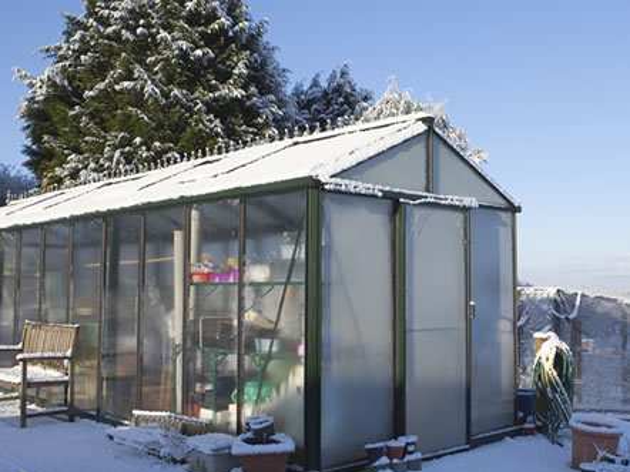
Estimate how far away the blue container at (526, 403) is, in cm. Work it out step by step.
Edges: (524, 388), (525, 418)
Real size: about 29.6 cm
Size in the image = sqrt((525 - 524)^2 + (418 - 388)^2) = 30 px
Focal length: about 680 px
Distance = focal length * real size / size in the image = 680 * 29.6 / 30 = 670.9 cm
